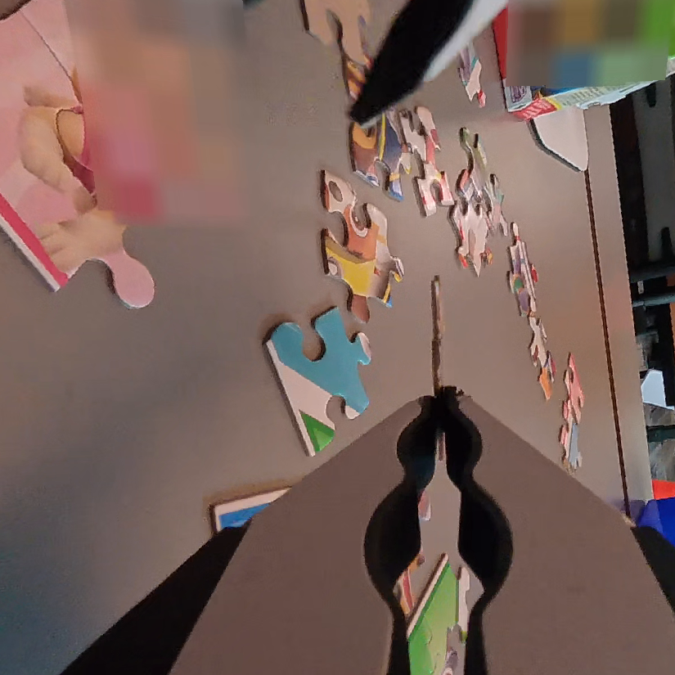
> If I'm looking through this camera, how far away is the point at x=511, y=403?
Its depth is about 33.6 cm.
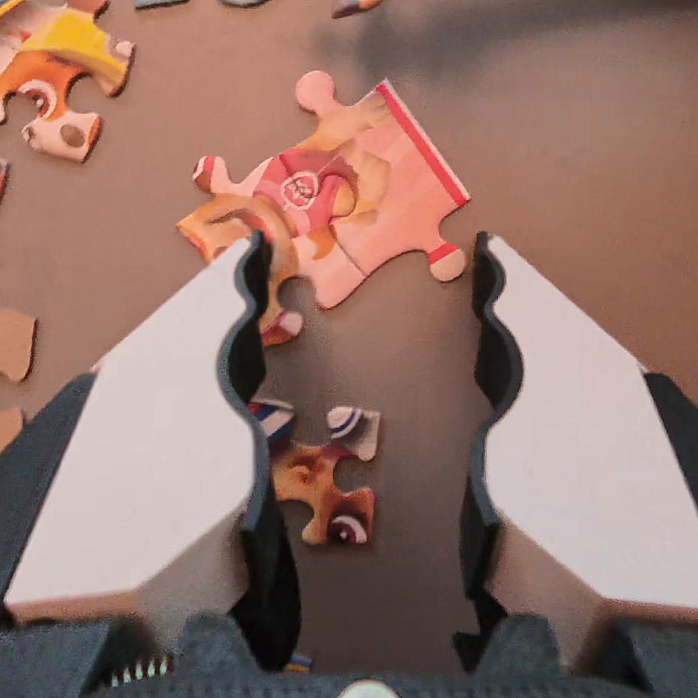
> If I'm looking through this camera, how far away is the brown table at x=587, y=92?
Its depth is about 14.6 cm.
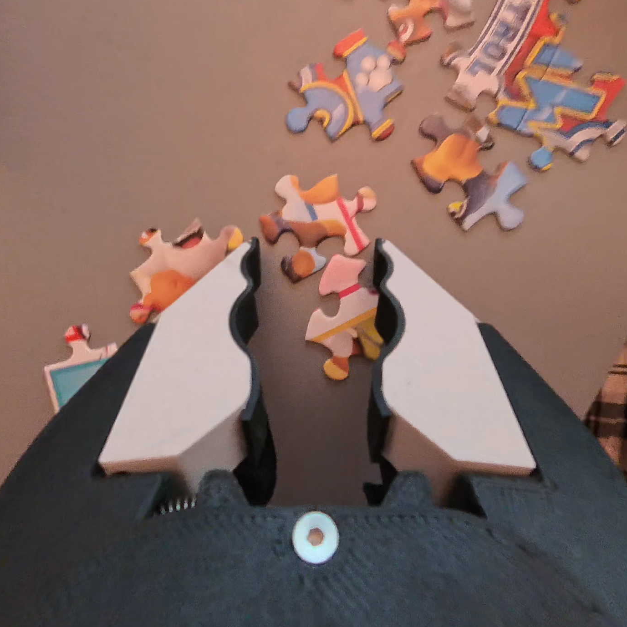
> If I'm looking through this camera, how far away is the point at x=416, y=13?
Its depth is about 14.7 cm.
